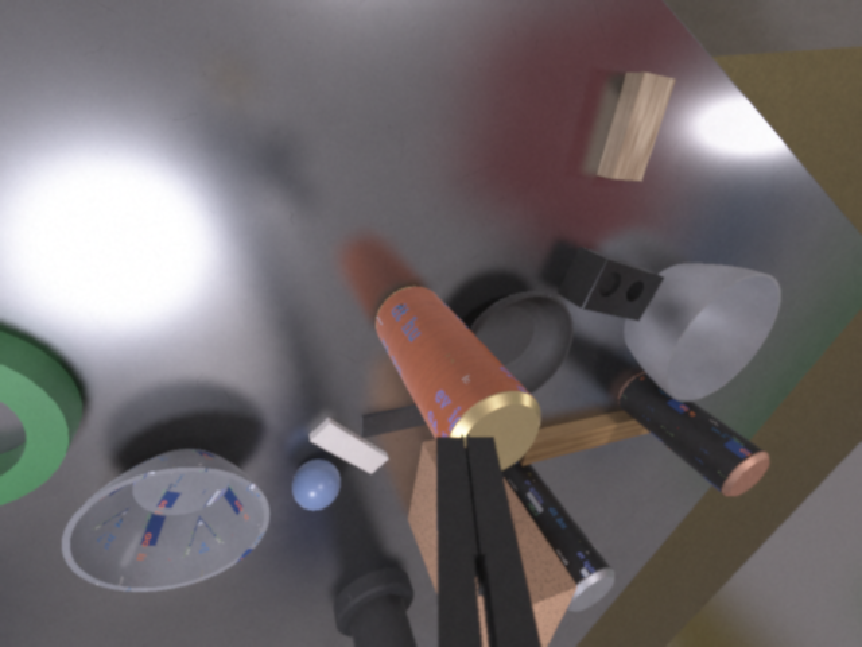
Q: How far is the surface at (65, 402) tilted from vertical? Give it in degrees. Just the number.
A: 1
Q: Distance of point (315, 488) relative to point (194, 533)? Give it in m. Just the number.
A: 0.094
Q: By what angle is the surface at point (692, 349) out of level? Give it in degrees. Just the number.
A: 74
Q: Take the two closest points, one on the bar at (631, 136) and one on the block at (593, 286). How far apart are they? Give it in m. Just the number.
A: 0.056
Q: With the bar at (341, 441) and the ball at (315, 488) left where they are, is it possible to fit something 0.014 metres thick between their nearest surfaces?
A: no
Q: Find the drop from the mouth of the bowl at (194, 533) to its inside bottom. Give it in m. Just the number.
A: 0.039
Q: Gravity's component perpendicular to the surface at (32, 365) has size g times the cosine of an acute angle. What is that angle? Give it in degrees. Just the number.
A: 90
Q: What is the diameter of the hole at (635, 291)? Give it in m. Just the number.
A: 0.019
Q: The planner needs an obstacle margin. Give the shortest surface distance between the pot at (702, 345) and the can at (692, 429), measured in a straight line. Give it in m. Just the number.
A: 0.009
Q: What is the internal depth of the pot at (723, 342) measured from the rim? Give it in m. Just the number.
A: 0.061
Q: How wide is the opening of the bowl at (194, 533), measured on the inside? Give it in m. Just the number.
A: 0.105
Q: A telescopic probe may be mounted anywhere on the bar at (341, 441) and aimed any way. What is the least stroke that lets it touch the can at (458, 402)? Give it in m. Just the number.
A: 0.077
